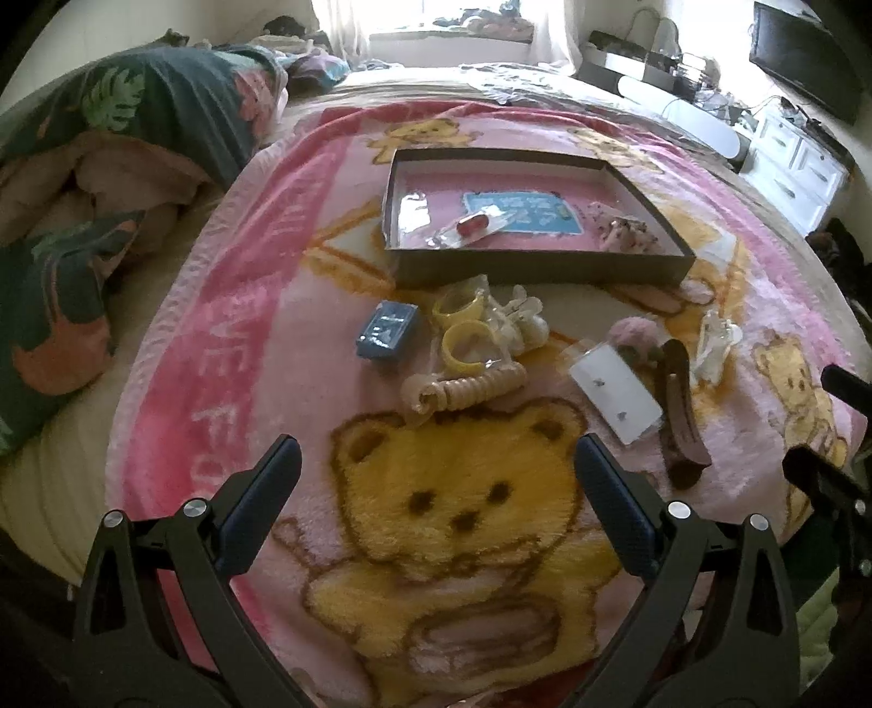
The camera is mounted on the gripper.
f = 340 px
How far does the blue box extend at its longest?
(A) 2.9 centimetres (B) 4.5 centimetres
B

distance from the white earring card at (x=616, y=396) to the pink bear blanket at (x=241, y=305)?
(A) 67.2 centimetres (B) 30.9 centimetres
B

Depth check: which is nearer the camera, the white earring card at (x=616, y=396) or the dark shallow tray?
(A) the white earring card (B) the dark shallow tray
A

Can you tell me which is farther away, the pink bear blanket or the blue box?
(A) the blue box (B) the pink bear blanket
B

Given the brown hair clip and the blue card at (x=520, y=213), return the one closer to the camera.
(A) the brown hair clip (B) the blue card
A

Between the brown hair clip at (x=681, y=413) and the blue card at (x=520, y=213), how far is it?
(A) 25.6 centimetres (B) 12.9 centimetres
A

